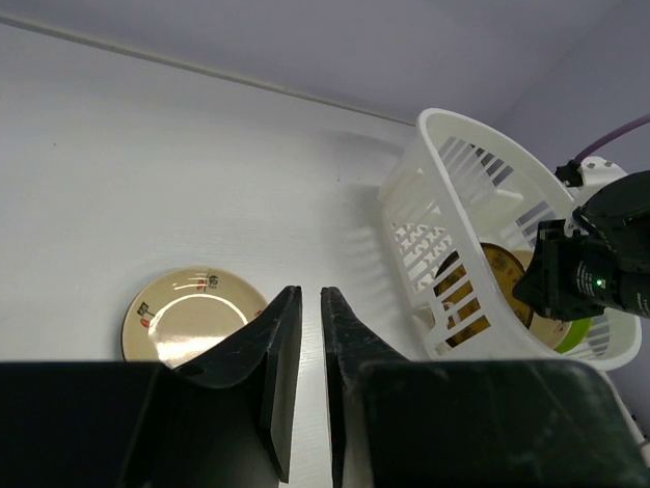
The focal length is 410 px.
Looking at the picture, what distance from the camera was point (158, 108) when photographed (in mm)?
560

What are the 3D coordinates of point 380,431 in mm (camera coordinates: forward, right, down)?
(31, 4, 15)

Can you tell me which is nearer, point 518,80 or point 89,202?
point 89,202

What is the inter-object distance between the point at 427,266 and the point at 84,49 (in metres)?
0.58

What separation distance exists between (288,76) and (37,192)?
0.48 metres

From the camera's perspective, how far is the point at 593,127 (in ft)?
2.67

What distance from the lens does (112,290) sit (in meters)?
0.39

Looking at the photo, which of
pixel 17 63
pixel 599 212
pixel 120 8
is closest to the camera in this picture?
pixel 599 212

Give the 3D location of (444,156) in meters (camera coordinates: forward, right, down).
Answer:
(0.673, 0.199, -0.145)

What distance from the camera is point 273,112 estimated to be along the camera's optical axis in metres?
0.68

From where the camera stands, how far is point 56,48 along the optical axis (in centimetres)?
53.4

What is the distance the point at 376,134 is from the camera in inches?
31.36

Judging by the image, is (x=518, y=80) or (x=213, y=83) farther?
(x=518, y=80)

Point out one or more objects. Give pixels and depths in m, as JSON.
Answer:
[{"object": "rack", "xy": [448, 201], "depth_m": 0.482}, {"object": "cream plate", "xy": [183, 317], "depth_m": 0.406}]

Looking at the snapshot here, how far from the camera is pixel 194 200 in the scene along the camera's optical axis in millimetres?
501

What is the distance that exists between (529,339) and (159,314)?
14.35 inches

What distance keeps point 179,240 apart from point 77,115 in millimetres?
204

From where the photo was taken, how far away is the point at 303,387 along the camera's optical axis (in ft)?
1.42
